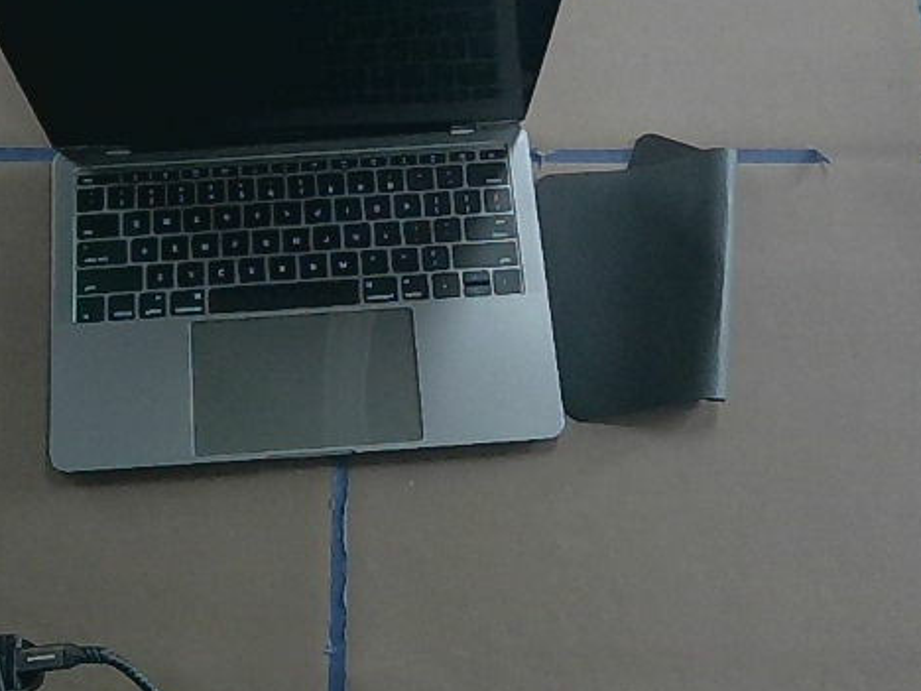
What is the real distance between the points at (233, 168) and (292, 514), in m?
0.23
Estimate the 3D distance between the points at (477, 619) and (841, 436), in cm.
24.8
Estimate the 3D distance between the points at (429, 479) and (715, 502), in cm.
17.0
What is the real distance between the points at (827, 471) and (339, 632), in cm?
30.7
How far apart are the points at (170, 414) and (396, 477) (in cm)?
14.0
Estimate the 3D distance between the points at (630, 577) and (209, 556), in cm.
24.5
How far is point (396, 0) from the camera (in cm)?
91.0
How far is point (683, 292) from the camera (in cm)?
85.3
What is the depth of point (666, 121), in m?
0.91
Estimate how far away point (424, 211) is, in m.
0.87
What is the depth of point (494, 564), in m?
0.80
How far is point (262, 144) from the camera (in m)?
0.89
